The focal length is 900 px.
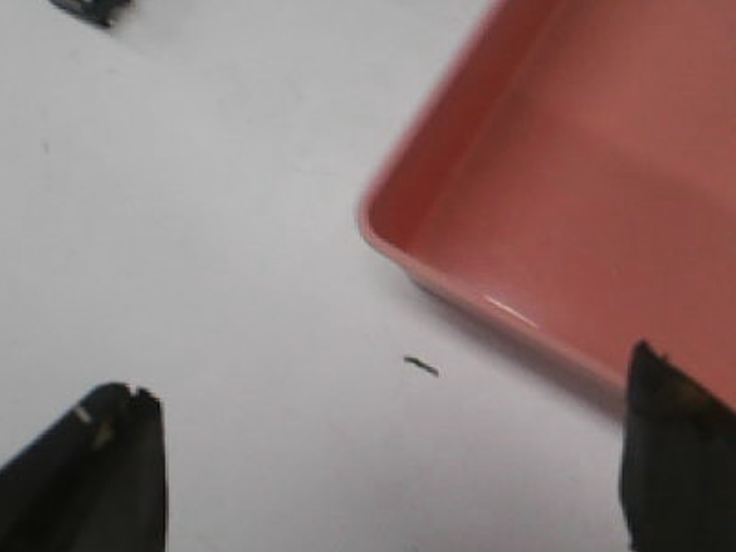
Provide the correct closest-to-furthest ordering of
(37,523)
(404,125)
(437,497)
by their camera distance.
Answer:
(37,523) < (437,497) < (404,125)

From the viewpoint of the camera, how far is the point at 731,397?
0.36m

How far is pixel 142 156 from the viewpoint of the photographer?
0.39 meters

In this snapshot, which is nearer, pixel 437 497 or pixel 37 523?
pixel 37 523

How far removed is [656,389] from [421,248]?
275mm

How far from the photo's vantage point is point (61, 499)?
0.290ft

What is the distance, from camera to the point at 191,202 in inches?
15.34

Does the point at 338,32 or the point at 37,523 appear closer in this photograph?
the point at 37,523

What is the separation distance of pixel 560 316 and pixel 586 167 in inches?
2.52

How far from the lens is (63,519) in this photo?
0.292ft

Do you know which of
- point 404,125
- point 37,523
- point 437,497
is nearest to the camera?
point 37,523

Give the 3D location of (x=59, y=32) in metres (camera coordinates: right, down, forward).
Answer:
(-0.141, -0.111, 0.406)

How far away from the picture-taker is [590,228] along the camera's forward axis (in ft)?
1.23

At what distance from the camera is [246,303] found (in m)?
0.38

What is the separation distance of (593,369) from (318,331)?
0.14 metres

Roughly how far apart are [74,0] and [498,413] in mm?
249

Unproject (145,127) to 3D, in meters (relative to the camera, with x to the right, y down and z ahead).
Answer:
(-0.098, -0.066, 0.396)

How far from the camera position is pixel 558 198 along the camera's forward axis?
1.241 ft

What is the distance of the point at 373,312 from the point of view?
37.7cm

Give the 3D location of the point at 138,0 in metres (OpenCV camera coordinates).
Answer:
(-0.105, -0.126, 0.407)

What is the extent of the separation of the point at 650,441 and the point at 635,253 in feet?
0.92

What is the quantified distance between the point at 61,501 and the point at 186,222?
0.31m

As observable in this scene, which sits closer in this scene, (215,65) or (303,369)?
(303,369)
